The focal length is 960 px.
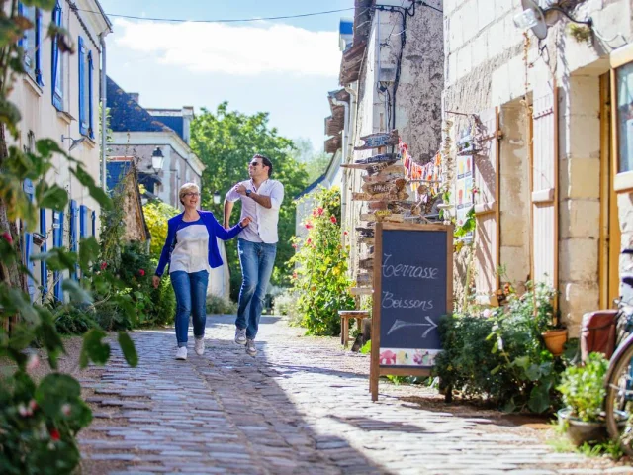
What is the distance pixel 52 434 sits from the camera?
11.2ft

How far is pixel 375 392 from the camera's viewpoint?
6660mm

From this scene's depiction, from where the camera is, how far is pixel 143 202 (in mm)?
31641

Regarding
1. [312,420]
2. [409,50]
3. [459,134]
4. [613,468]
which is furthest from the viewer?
[409,50]

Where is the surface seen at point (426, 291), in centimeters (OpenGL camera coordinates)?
(79, -39, -688)

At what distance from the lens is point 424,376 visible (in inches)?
273

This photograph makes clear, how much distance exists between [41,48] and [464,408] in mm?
8294

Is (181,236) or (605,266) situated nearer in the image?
(605,266)

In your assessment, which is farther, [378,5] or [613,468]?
[378,5]

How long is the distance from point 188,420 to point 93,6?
13.2m

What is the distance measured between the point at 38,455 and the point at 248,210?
621 centimetres

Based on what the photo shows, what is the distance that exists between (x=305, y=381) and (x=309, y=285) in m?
8.30

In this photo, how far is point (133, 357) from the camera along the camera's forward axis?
367 cm

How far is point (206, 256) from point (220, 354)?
135cm

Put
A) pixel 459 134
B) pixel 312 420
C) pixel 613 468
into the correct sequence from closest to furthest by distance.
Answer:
pixel 613 468 → pixel 312 420 → pixel 459 134

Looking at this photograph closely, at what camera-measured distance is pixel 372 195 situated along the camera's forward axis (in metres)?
10.7

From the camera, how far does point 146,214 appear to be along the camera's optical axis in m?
24.6

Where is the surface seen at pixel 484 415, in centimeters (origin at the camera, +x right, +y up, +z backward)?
(108, -114, -616)

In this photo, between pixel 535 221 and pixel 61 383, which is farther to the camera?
pixel 535 221

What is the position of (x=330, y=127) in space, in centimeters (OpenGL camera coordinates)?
(36, 273, -2372)

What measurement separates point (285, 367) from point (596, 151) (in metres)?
3.69

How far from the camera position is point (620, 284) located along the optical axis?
5594 millimetres

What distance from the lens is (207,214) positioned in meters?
9.02
